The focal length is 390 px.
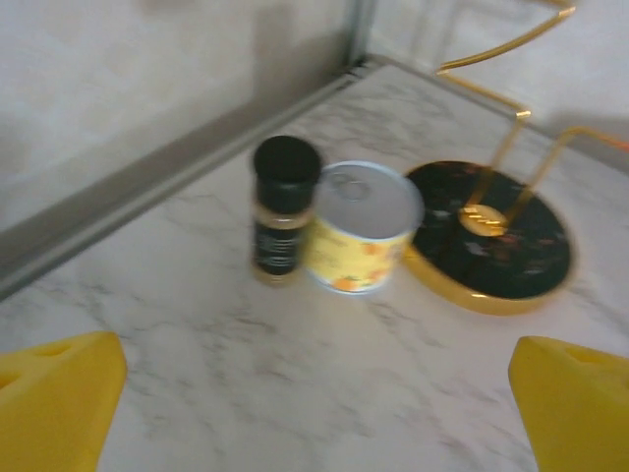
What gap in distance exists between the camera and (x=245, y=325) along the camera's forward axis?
255 mm

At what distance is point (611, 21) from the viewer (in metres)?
0.376

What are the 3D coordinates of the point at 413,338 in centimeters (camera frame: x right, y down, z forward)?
(6.9, 7.2, 26.3)

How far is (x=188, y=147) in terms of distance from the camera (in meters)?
0.406

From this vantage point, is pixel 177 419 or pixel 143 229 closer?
pixel 177 419

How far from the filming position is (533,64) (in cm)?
43.8

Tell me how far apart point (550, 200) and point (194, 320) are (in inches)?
13.75

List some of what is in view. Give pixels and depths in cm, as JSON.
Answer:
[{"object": "can", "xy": [364, 226], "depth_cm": 24.4}]

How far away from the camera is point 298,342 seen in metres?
0.252

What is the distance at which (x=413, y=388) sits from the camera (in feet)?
0.790

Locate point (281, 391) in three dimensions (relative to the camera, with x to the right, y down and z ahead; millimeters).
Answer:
(-19, 95, 231)

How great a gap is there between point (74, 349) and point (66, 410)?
0.47 inches

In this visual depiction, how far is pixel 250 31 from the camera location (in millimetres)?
391

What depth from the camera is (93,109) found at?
301 millimetres

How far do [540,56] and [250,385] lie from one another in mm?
459

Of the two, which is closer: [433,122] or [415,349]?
[415,349]

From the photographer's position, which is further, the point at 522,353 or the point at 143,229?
the point at 143,229

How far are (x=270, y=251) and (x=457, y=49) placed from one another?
39.7cm
